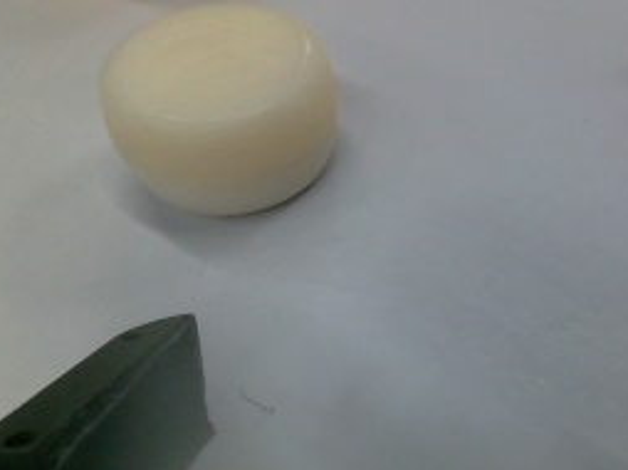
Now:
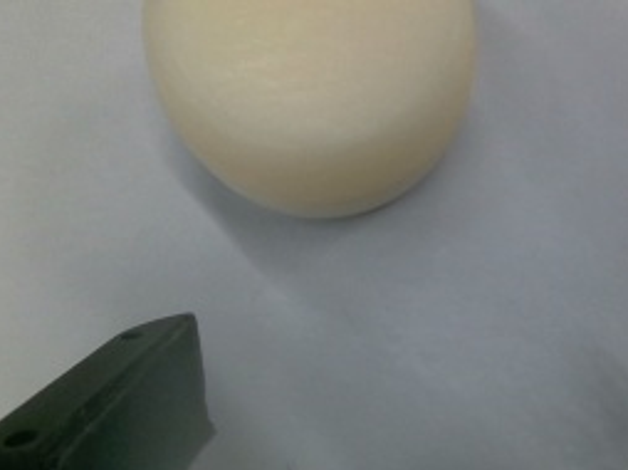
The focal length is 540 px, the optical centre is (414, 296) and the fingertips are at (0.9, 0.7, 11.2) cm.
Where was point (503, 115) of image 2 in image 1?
[370, 134]
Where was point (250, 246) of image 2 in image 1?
[191, 245]
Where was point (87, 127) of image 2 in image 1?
[53, 196]
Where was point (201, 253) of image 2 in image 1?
[152, 258]
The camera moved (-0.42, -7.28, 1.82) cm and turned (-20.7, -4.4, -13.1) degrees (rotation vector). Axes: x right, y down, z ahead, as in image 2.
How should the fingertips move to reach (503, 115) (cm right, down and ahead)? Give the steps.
In image 1: (370, 134)
Lens distortion: small
With the camera's turn undone = (370, 134) rotated by (20.7, 4.4, 13.1) degrees = (478, -117)
Disparity in y = -117 − 115 = -232 px
Pixels from centre = -117 − 296 = -413 px
Depth = (focal length × move down − pixels from centre × move ahead) / disparity = (540 × (-7.28) − (-413) × 1.82) / (-232) = (-3931.2 − (-751.66)) / (-232) = -3179.54 / (-232) = 13.7 cm
Right of the camera = (x − centre x) × depth / focal length = (503 − 414) × 13.7 / 540 = 2.3 cm
Down from the camera = (y − centre y) × depth / focal length = (115 − 296) × 13.7 / 540 = -4.6 cm
Offset = (right, down, depth) − fingertips = (2.3, -4.6, 13.7) − (0.9, 0.7, 11.2) = (1.4, -5.3, 2.5) cm
Between the fingers? no
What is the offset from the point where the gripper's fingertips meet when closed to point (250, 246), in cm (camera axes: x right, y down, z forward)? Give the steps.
In image 1: (191, 245)
Lens distortion: small
With the camera's turn undone = (191, 245) rotated by (20.7, 4.4, 13.1) degrees = (256, -14)
Disparity in y = -14 − 246 = -260 px
Pixels from centre = -14 − 296 = -310 px
Depth = (focal length × move down − pixels from centre × move ahead) / disparity = (540 × (-7.28) − (-310) × 1.82) / (-260) = (-3931.2 − (-564.2)) / (-260) = -3367 / (-260) = 12.9 cm
Right of the camera = (x − centre x) × depth / focal length = (250 − 414) × 12.9 / 540 = -3.9 cm
Down from the camera = (y − centre y) × depth / focal length = (246 − 296) × 12.9 / 540 = -1.2 cm
Offset = (right, down, depth) − fingertips = (-3.9, -1.2, 12.9) − (0.9, 0.7, 11.2) = (-4.8, -1.9, 1.7) cm
Between the fingers? no
